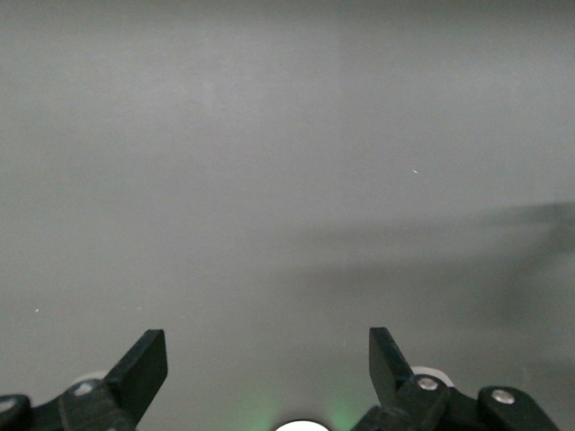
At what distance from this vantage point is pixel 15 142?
0.573 metres

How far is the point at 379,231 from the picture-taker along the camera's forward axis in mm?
613

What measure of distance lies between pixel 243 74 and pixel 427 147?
1.073 ft

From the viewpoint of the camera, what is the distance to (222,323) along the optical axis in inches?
25.35

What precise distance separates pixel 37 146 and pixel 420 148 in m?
0.637

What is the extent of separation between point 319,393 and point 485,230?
438mm

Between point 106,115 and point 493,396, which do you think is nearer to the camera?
point 493,396

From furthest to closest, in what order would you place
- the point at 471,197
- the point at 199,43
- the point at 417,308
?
1. the point at 417,308
2. the point at 471,197
3. the point at 199,43

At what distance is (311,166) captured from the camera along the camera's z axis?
0.588 metres

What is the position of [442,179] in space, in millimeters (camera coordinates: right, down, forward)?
(266, -62, 596)

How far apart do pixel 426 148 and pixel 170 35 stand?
0.451 metres

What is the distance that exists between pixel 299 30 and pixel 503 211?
1.523 feet

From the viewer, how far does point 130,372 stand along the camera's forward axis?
11.7cm

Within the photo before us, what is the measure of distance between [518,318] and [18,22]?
98.9 centimetres

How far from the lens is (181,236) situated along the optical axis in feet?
1.999

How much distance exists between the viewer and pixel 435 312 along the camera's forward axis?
2.118ft

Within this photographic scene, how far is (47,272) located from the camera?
619mm

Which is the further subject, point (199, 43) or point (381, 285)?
point (381, 285)

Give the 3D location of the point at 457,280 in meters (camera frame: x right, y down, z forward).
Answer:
(0.312, 0.119, 0.633)

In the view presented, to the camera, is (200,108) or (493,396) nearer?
(493,396)

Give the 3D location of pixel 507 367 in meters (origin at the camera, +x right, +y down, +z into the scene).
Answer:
(0.433, 0.299, 0.672)

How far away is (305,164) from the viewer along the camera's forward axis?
58.7cm

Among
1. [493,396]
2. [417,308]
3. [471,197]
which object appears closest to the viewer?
[493,396]
